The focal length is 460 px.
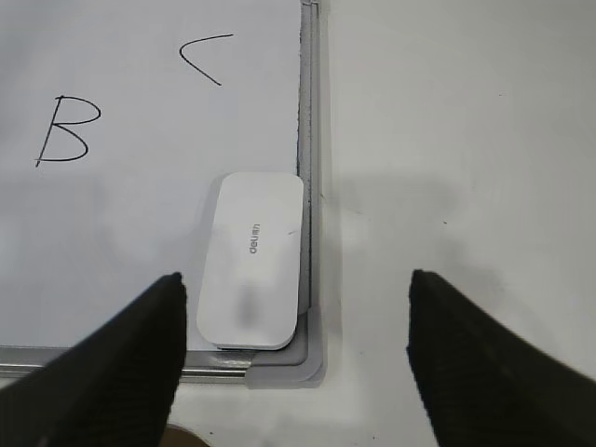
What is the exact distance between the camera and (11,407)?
66mm

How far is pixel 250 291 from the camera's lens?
0.280m

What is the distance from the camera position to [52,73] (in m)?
0.444

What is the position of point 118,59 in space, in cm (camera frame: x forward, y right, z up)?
(45.7, -18.0, 14.6)

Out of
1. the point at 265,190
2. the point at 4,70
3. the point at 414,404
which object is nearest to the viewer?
the point at 414,404

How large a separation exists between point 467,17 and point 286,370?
1.414 feet

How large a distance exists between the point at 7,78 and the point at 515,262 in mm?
476

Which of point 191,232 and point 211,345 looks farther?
point 191,232

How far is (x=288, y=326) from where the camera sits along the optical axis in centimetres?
27.1

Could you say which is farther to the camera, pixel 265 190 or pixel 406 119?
pixel 406 119

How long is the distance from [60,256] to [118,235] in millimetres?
41

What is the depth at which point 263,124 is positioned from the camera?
406 millimetres

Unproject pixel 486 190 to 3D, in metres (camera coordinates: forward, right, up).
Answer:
(0.374, 0.152, 0.013)

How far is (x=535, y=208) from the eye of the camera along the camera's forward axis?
364mm

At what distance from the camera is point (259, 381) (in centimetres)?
27.2

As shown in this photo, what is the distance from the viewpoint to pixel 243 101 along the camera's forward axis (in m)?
0.422

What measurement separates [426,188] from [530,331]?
5.08 inches

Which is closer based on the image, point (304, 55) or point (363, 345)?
point (363, 345)

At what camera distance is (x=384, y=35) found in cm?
48.9

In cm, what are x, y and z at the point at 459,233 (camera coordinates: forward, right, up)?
(35.1, 12.2, -2.0)

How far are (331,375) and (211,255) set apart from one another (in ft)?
0.354

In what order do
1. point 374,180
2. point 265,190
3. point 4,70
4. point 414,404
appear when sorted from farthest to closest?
1. point 4,70
2. point 374,180
3. point 265,190
4. point 414,404

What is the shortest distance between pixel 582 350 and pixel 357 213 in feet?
0.576
